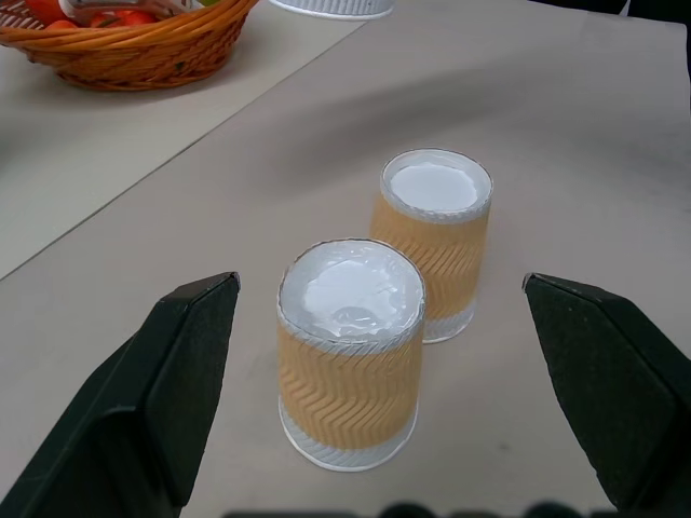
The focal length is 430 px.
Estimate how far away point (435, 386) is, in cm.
21.6
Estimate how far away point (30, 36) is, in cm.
34.5
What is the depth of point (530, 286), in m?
0.101
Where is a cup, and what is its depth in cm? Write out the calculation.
Pixel: (433, 204)
Opposite edges: (370, 237), (483, 253)
Apparent size = √((483 - 370)² + (253 - 237)²) = 114 px
Physical size ≈ 5.8 cm
Distance from the camera = focal length × physical size / apparent size = 430 × 5.8 / 114 = 21.9 cm
